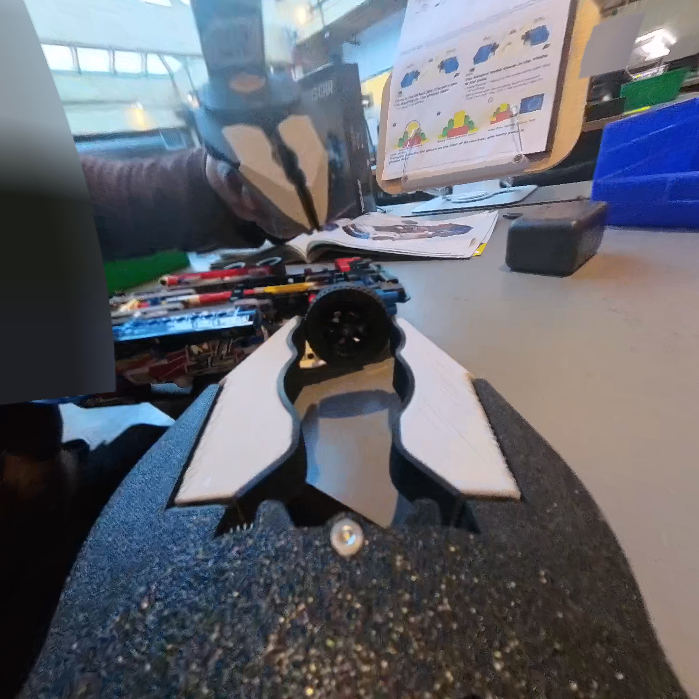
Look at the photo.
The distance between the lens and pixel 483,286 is 0.281 m.
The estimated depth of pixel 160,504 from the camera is 0.060 m.
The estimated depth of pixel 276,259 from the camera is 0.273 m.
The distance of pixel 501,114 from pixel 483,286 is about 0.408 m.
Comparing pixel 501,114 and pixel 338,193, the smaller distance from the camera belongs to pixel 501,114.
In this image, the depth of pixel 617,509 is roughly 0.106 m.
